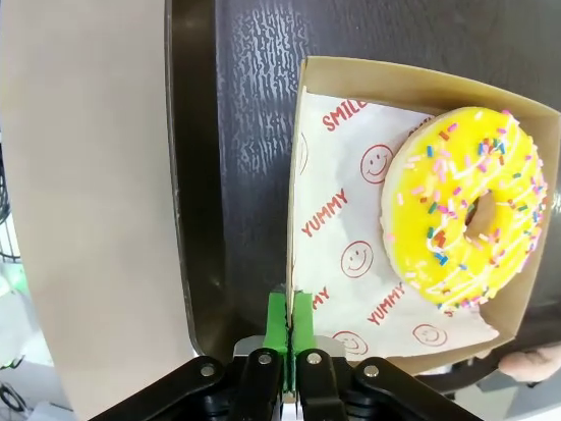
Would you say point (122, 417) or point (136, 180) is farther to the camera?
point (136, 180)

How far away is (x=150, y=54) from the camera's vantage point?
13.99 inches

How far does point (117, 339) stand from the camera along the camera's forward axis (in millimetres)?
450

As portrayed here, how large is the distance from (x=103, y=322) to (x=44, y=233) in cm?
14.2

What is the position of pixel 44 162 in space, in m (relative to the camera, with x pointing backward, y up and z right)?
(-0.386, 0.060, -0.288)

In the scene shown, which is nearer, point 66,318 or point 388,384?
point 388,384

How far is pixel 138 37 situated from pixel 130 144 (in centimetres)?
11.9

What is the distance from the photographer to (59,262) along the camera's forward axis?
42.0cm

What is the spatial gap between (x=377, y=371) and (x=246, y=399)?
0.041 meters

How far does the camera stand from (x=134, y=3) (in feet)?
1.113

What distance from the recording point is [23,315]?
57.4 centimetres

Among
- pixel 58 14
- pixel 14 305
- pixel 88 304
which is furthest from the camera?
pixel 14 305

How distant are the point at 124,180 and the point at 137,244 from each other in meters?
0.076

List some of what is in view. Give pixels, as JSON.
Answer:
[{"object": "yellow sprinkled donut", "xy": [466, 219]}, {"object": "dark tray", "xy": [243, 76]}, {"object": "cardboard box", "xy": [344, 228]}]

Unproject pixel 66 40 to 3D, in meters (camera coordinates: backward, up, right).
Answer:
(-0.348, 0.199, -0.247)

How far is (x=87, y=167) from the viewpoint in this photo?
38.9 centimetres

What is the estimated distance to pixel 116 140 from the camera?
38.0 cm

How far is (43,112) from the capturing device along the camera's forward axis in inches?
14.56
